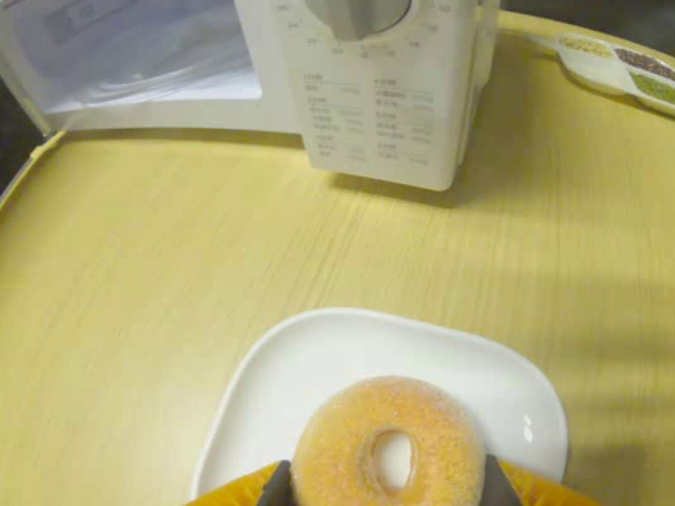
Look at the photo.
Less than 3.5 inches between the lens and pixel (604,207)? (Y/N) N
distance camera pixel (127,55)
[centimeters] around 33.7 centimeters
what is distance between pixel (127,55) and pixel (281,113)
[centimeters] around 26.7 centimeters
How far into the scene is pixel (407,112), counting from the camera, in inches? around 6.6 inches
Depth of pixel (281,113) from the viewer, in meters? around 0.234 meters
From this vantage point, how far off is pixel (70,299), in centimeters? around 22.1 centimeters
